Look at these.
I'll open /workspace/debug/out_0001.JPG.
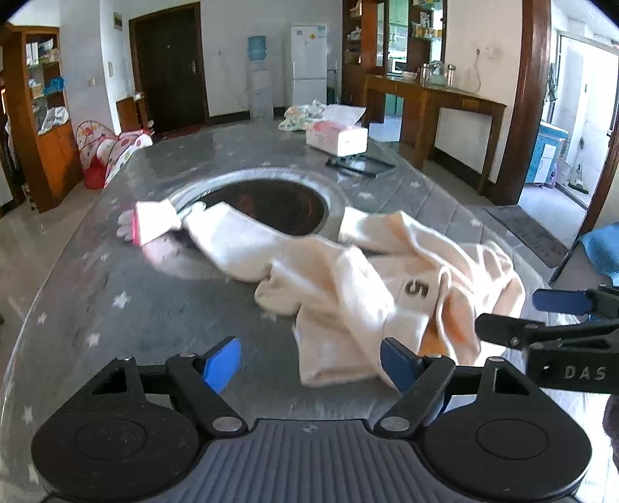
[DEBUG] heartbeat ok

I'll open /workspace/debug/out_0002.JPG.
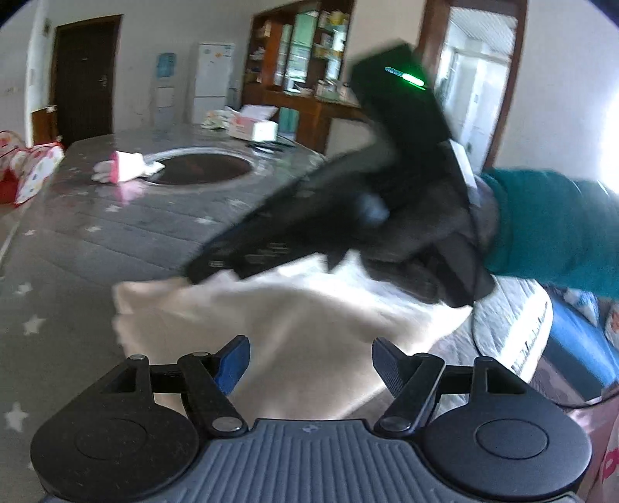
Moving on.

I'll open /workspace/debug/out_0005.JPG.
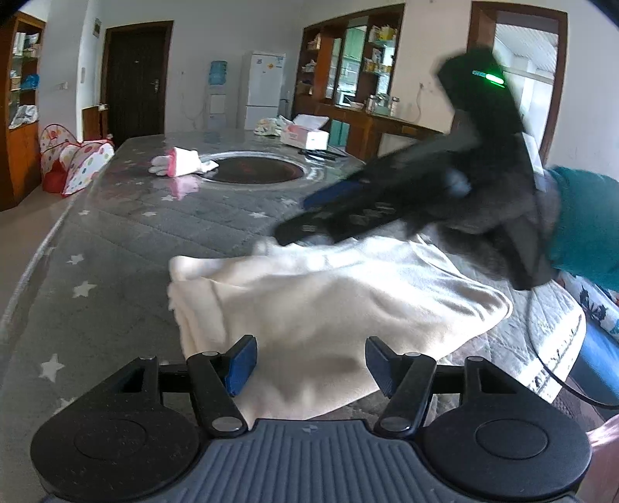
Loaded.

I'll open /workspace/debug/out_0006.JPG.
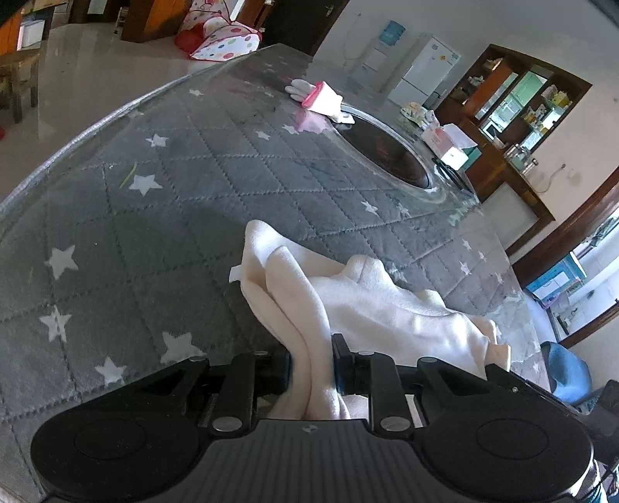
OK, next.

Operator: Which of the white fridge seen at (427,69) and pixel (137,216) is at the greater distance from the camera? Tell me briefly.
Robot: The more distant is the white fridge seen at (427,69).
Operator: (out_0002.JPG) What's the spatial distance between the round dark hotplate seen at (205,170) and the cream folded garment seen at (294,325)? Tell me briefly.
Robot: 43.3 cm
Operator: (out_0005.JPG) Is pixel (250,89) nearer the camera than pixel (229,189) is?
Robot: No.
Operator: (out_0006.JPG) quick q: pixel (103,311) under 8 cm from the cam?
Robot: No.
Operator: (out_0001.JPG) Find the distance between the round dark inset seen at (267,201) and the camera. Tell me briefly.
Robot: 44.0 cm.
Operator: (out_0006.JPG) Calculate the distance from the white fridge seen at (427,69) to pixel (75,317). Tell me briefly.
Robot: Straight line: 432.0 cm.
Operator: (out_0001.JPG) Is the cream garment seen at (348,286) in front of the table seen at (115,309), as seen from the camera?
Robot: Yes.
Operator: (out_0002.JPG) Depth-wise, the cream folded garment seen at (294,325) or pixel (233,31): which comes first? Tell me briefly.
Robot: Looks like the cream folded garment seen at (294,325).
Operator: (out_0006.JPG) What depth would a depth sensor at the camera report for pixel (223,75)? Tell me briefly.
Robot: Looks like 38.2 cm.
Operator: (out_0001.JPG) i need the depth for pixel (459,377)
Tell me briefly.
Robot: Maybe 8.4 cm.
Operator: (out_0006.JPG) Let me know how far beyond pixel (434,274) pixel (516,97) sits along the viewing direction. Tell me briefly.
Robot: That's about 234.4 cm.
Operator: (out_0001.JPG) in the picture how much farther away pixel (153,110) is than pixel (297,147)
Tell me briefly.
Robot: It's 266.8 cm farther away.
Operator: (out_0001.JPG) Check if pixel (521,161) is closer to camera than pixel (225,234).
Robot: No.
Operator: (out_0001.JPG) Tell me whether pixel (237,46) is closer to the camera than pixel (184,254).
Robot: No.
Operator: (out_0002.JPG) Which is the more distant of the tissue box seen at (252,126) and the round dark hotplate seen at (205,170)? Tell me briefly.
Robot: That's the tissue box.
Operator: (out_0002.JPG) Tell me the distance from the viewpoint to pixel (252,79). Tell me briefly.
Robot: Close to 369.6 cm.
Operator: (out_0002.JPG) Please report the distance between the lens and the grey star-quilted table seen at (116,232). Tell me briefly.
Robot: Somewhere near 28.6 cm.
